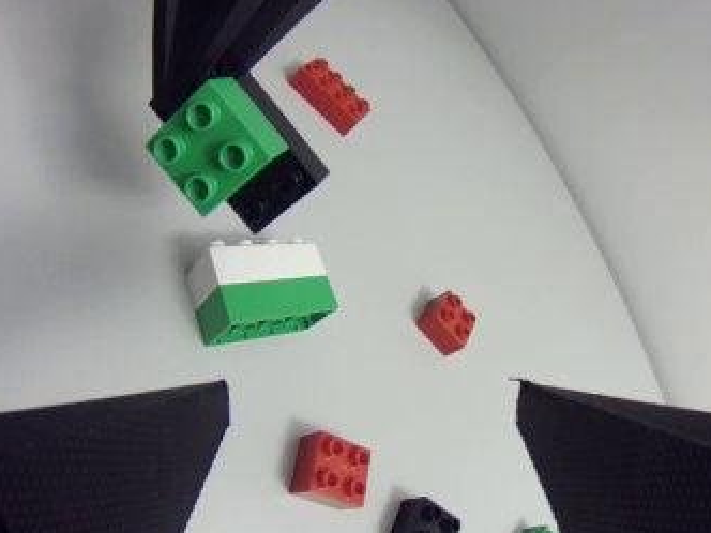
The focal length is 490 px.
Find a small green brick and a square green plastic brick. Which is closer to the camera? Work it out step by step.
Small green brick: at (253, 311), depth ≈ 21.3 cm
Square green plastic brick: at (215, 142), depth ≈ 13.6 cm
Compare the depths: 13.6 < 21.3
Closer: square green plastic brick
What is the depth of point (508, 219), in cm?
50.6
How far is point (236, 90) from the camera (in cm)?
14.3
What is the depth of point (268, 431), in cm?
22.4
